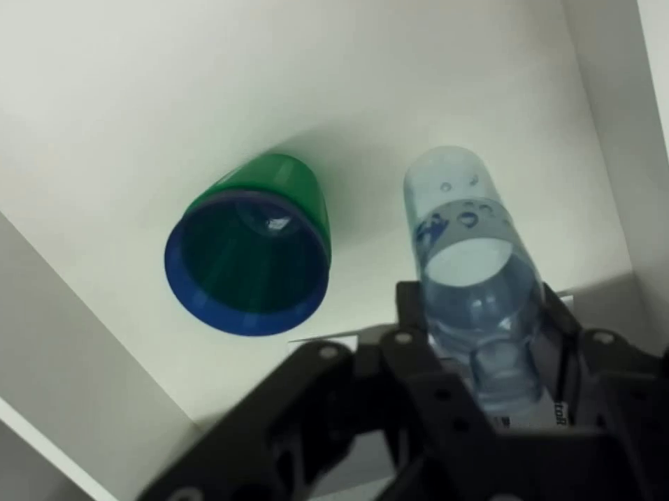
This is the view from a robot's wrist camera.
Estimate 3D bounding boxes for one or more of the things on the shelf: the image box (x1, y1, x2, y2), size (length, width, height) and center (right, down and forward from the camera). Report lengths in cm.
1. green and blue cup: [165, 154, 331, 336], [7.8, 7.6, 9.5], [-3.7, -1.4, 29.6] cm

